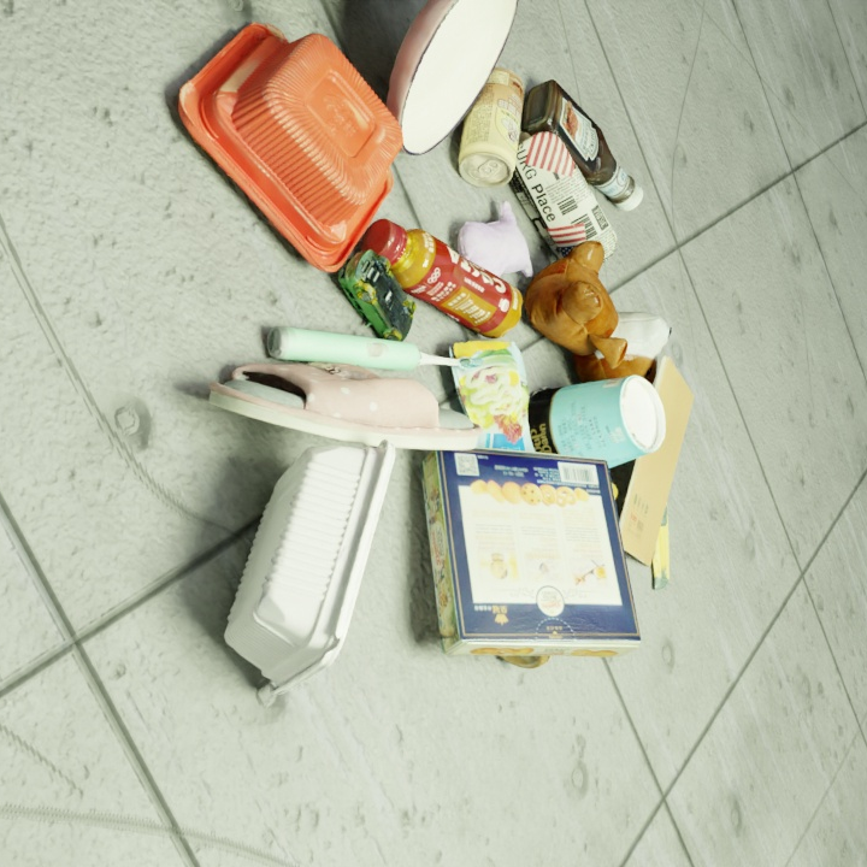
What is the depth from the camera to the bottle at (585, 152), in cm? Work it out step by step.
Edge pixels: (527, 93), (639, 204)
Actual size parallel to the image plane ≈ 18.4 cm
Size in pixels = sqrt((639 - 527)^2 + (204 - 93)^2) = 158 px
Focal length ≈ 1100 px
Depth = focal length * actual size / size in pixels = 1100 * 18.4 / 158 = 128.1 cm
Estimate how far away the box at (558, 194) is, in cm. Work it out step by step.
Edge pixels: (528, 134), (606, 258)
Actual size parallel to the image plane ≈ 15.8 cm
Size in pixels = sqrt((606 - 528)^2 + (258 - 134)^2) = 146 px
Depth = focal length * actual size / size in pixels = 1100 * 15.8 / 146 = 119.0 cm
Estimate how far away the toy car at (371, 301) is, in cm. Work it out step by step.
Edge pixels: (349, 257), (405, 338)
Actual size parallel to the image plane ≈ 8.6 cm
Size in pixels = sqrt((405 - 349)^2 + (338 - 257)^2) = 98 px
Depth = focal length * actual size / size in pixels = 1100 * 8.6 / 98 = 96.5 cm
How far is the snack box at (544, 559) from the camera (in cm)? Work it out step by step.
Edge pixels: (429, 562), (626, 562)
Actual size parallel to the image plane ≈ 17.4 cm
Size in pixels = 626 - 429 = 197 px
Depth = focal length * actual size / size in pixels = 1100 * 17.4 / 197 = 97.2 cm
